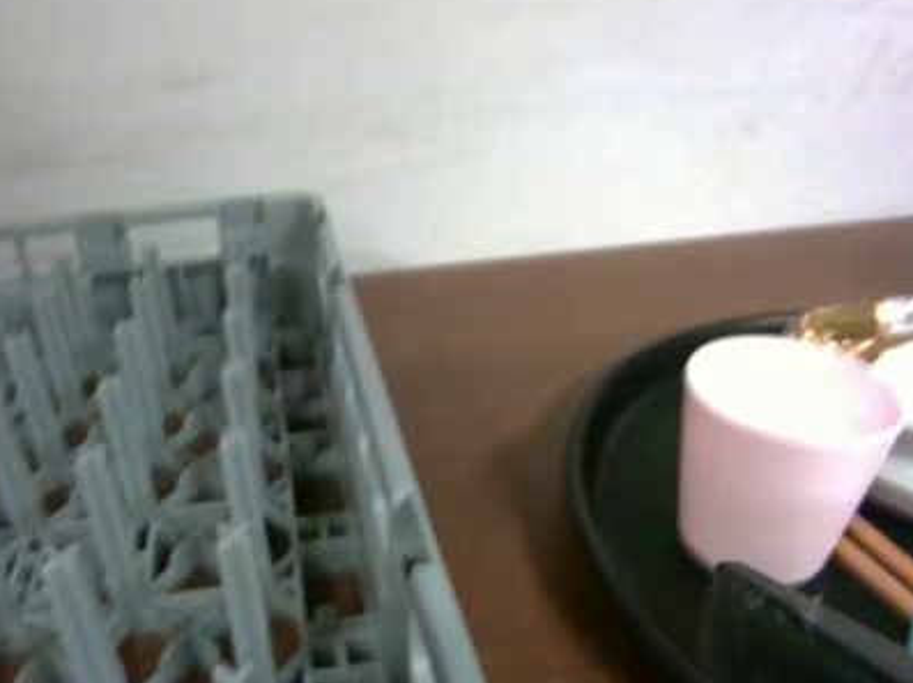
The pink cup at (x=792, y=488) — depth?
27 cm
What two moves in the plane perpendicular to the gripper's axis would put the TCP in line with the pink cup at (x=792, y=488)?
17 cm right, 10 cm down
